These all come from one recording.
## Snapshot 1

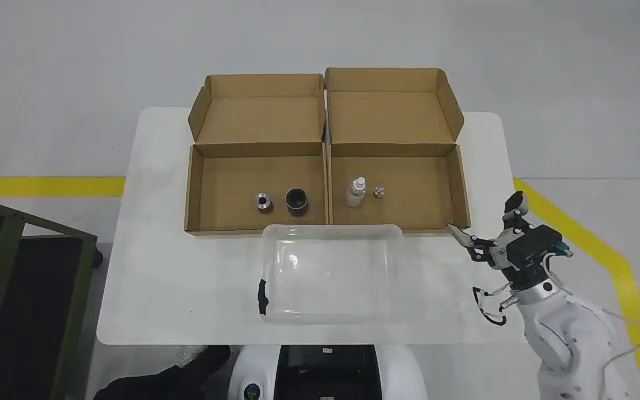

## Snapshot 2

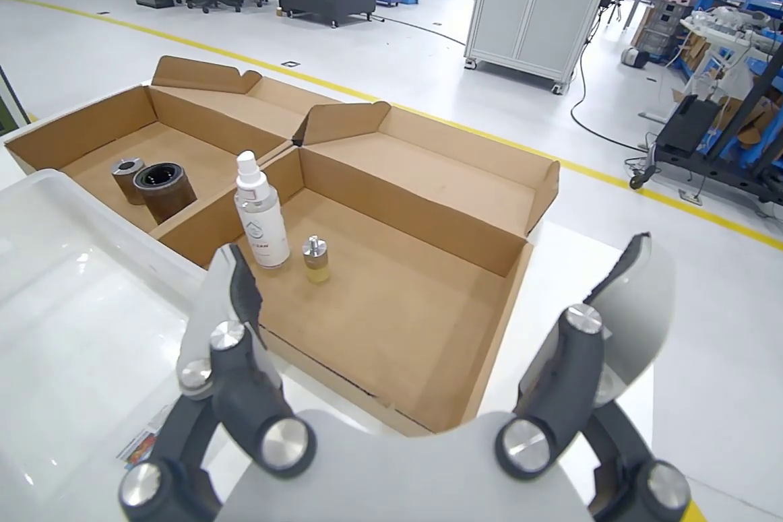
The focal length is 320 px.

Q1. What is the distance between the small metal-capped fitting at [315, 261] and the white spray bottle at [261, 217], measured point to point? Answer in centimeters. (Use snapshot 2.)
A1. Approx. 6.7 cm.

